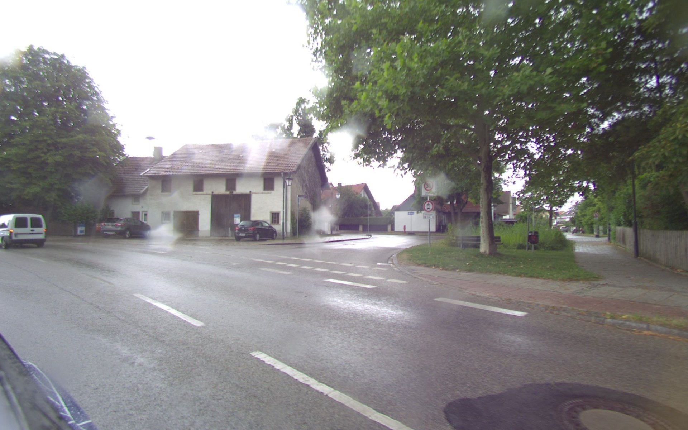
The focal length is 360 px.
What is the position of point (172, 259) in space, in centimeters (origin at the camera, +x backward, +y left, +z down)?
(-1360, 633, 168)

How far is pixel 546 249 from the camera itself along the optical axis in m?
17.2

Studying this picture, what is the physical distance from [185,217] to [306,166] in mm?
11446

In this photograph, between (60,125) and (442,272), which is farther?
(60,125)

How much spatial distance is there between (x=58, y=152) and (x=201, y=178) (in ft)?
34.6

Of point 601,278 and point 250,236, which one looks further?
point 250,236

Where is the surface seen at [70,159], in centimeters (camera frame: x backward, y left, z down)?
(-2713, 2036, -400)

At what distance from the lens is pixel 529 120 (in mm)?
8087

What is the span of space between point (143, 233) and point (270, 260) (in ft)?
67.5

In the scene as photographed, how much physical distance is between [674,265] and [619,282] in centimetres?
352

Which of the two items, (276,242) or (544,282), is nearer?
(544,282)

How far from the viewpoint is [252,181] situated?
29.7 metres

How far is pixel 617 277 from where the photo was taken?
8341 mm

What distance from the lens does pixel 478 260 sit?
11760mm

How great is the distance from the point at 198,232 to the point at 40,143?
14273 mm

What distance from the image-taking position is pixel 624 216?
1730cm

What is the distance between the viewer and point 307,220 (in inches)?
1209

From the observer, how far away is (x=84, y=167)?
27795mm

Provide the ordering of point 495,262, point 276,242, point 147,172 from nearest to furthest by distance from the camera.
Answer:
point 495,262
point 276,242
point 147,172

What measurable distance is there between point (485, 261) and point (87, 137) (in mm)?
30250

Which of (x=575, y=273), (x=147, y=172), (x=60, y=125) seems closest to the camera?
(x=575, y=273)

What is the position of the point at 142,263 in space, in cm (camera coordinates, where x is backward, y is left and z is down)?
(-1240, 681, 167)

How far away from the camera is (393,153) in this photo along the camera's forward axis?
15.0 meters
